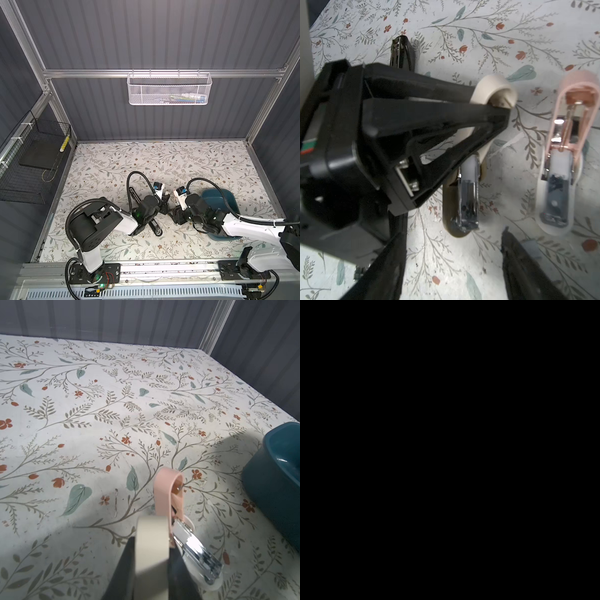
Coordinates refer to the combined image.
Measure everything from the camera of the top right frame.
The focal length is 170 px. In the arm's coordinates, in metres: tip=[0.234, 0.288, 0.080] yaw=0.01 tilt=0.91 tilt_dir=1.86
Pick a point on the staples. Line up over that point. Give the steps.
Staples: pixel (532, 245)
Spot straight below the gripper: (477, 233)
Error right in the picture ≈ 0.044 m
Error up in the picture ≈ -0.008 m
Picture right, in the arm's axes = (cos(yaw), sin(yaw)) = (cos(0.01), sin(0.01)) = (1.000, 0.010)
Picture up, in the arm's axes = (-sin(yaw), cos(yaw)) = (-0.010, 1.000)
Move = error right * picture right + error up * picture up = 0.044 * (1.000, 0.010) + (-0.008) * (-0.010, 1.000) = (0.044, -0.008) m
Target = tip + move = (0.234, 0.288) + (0.044, -0.008) = (0.278, 0.280) m
Length of the move = sqrt(0.044^2 + (-0.008)^2) = 0.045 m
Already lined up (within 0.02 m)? 0.045 >= 0.02, so no
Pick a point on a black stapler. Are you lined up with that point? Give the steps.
Black stapler: pixel (402, 54)
Spot straight below the gripper: (477, 233)
Error right in the picture ≈ -0.087 m
Error up in the picture ≈ 0.209 m
Picture right, in the arm's axes = (cos(yaw), sin(yaw)) = (cos(0.01), sin(0.01)) = (1.000, 0.010)
Picture up, in the arm's axes = (-sin(yaw), cos(yaw)) = (-0.010, 1.000)
Move = error right * picture right + error up * picture up = -0.087 * (1.000, 0.010) + 0.209 * (-0.010, 1.000) = (-0.089, 0.208) m
Target = tip + move = (0.234, 0.288) + (-0.089, 0.208) = (0.145, 0.496) m
Length of the move = sqrt((-0.089)^2 + 0.208^2) = 0.226 m
Lined up (within 0.02 m)? 0.226 >= 0.02, so no
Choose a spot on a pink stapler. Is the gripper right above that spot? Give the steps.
Pink stapler: pixel (565, 145)
Spot straight below the gripper: (477, 233)
Error right in the picture ≈ 0.078 m
Error up in the picture ≈ 0.059 m
Picture right, in the arm's axes = (cos(yaw), sin(yaw)) = (cos(0.01), sin(0.01)) = (1.000, 0.010)
Picture up, in the arm's axes = (-sin(yaw), cos(yaw)) = (-0.010, 1.000)
Move = error right * picture right + error up * picture up = 0.078 * (1.000, 0.010) + 0.059 * (-0.010, 1.000) = (0.077, 0.060) m
Target = tip + move = (0.234, 0.288) + (0.077, 0.060) = (0.311, 0.348) m
Length of the move = sqrt(0.077^2 + 0.060^2) = 0.098 m
Lined up (within 0.02 m)? 0.098 >= 0.02, so no
